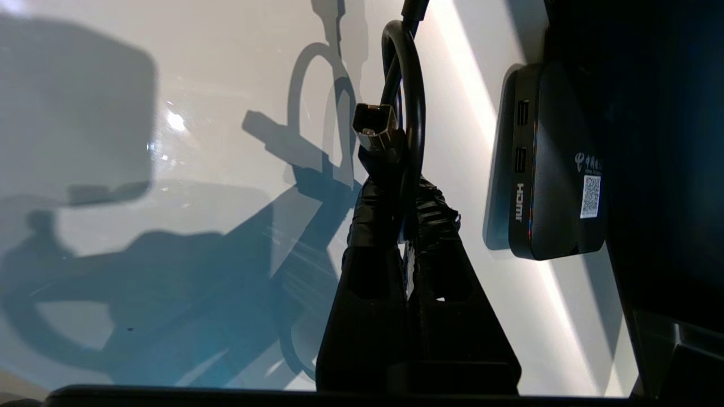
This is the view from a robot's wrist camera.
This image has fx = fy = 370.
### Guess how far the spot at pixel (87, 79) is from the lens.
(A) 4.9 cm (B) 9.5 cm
B

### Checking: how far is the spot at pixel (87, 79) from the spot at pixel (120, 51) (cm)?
1.1 cm.

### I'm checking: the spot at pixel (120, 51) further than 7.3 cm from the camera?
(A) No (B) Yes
B

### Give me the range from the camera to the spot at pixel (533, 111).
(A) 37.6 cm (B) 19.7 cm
B

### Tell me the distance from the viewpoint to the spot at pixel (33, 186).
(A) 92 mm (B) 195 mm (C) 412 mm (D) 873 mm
A

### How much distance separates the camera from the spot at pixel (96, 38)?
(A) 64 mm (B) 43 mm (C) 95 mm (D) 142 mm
C

